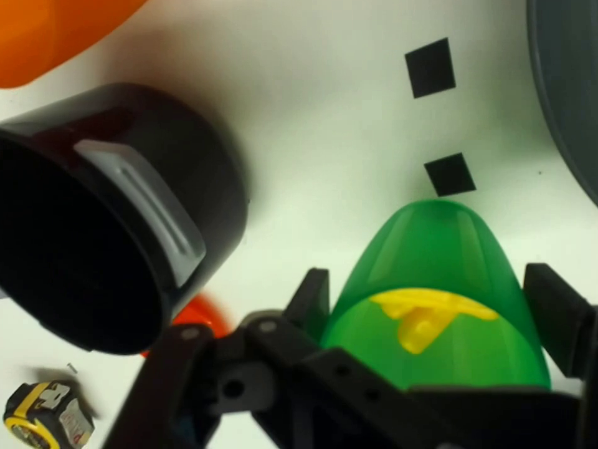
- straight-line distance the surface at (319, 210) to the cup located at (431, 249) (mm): 95
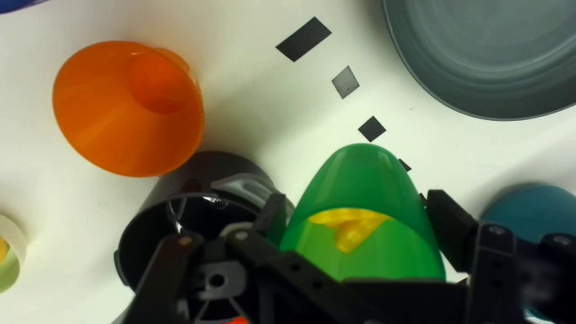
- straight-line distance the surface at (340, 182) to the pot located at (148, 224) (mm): 170
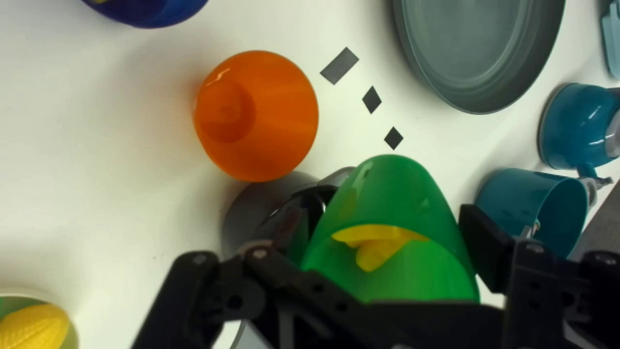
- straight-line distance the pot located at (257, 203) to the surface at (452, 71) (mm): 255
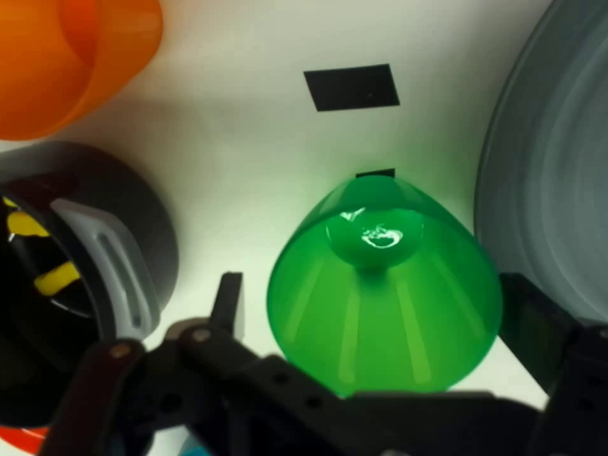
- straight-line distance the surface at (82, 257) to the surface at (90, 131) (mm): 99
